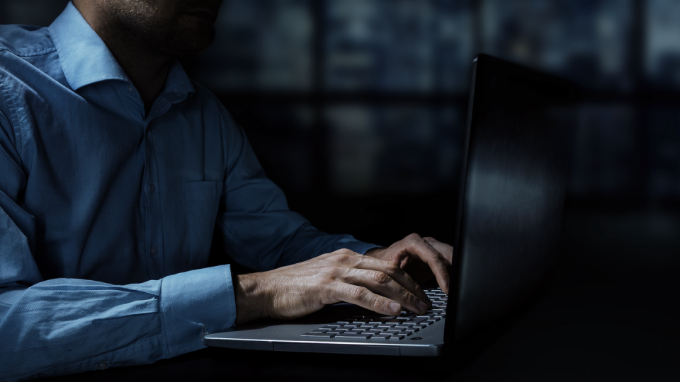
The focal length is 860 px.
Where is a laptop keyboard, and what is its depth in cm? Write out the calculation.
Location: (384, 323)
Endpoints: (299, 336), (445, 309)
Span in pixels = sqrt((445 - 299)**2 + (336 - 309)**2) = 148 px
Actual span ~ 15.0 cm
Depth = focal length * actual span / span in pixels = 860 * 15.0 / 148 = 87.2 cm
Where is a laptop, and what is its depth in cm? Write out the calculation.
Location: (481, 230)
Endpoints: (356, 351), (574, 94)
Span in pixels = sqrt((574 - 356)**2 + (351 - 94)**2) = 337 px
Actual span ~ 33.1 cm
Depth = focal length * actual span / span in pixels = 860 * 33.1 / 337 = 84.5 cm
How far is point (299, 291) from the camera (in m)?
0.92
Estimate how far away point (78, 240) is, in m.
1.07
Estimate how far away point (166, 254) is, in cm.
119.1
